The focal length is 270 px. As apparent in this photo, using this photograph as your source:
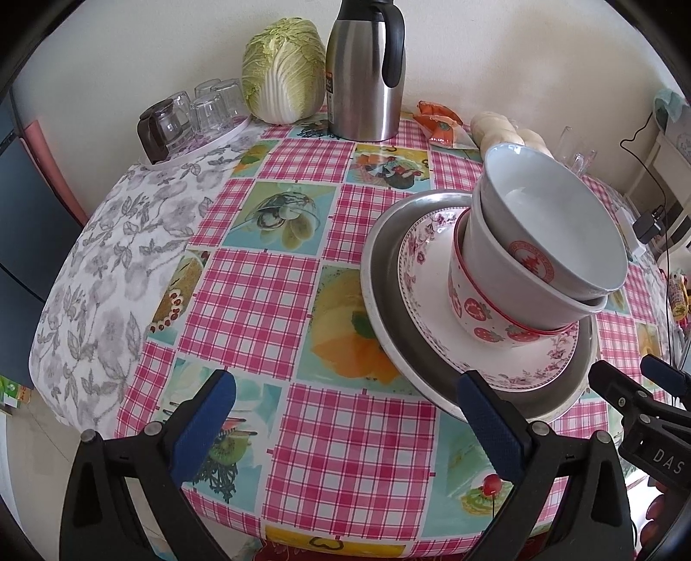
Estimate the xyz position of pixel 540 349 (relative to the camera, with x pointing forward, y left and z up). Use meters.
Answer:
(0.179, -0.169, -0.045)

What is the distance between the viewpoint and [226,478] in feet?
0.536

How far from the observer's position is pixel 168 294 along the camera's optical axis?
251mm

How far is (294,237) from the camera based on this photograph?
11.15 inches

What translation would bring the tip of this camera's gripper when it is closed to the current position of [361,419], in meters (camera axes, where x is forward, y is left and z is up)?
(0.065, -0.014, -0.063)

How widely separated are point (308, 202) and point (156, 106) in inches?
16.34

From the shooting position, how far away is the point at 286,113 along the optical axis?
37.1 centimetres

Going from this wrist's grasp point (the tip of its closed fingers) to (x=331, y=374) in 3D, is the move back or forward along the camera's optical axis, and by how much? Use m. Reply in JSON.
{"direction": "forward", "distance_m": 0.084}

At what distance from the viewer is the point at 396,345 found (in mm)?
161

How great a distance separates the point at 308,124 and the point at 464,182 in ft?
0.989

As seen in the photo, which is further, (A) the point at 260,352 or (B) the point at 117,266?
(B) the point at 117,266

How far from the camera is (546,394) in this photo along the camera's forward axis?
140 millimetres

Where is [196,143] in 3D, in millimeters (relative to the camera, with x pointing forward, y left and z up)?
(403, 294, 304)

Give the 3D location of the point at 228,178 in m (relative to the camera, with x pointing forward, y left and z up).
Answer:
(0.341, 0.173, 0.177)

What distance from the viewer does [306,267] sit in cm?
26.4

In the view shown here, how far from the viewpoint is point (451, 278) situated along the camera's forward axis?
0.178 meters

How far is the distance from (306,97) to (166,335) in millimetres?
421

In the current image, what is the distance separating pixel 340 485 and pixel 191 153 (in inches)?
20.80

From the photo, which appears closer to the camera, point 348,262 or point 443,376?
point 443,376

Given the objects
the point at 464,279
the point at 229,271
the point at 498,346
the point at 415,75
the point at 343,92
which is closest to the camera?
the point at 464,279

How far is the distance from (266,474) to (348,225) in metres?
0.261

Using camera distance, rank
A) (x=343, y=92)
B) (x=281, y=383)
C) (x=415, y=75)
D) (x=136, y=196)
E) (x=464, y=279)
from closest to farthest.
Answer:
(x=464, y=279), (x=281, y=383), (x=343, y=92), (x=136, y=196), (x=415, y=75)

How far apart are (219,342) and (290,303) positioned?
0.079m

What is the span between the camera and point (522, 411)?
0.445 ft

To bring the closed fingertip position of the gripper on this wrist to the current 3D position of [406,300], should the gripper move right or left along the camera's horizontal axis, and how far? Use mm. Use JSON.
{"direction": "right", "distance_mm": 43}

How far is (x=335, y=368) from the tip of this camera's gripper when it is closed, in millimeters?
91
